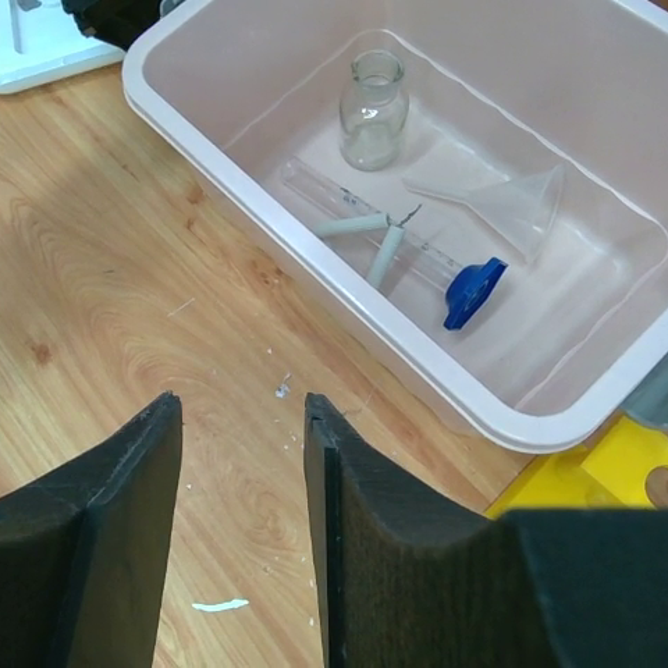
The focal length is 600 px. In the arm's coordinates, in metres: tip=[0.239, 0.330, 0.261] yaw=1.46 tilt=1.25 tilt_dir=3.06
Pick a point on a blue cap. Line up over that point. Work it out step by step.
Blue cap: pixel (473, 284)
Going straight down, the gripper lands at: (293, 507)
Error right in the image ≈ 0.112 m
Error up in the image ≈ 0.121 m
Image right, in the arm's axes = (cos(yaw), sin(yaw)) = (cos(1.46), sin(1.46)) = (0.111, 0.994)
Image up, in the arm's axes = (-sin(yaw), cos(yaw)) = (-0.994, 0.111)
Move = error right * image right + error up * image up = 0.112 * (0.111, 0.994) + 0.121 * (-0.994, 0.111) = (-0.108, 0.125) m
Goal = tip + move = (0.239, 0.330) + (-0.108, 0.125) = (0.131, 0.455) m
Length of the move = sqrt((-0.108)^2 + 0.125^2) = 0.165 m
Lined up already (within 0.02 m)? 0.165 >= 0.02, so no
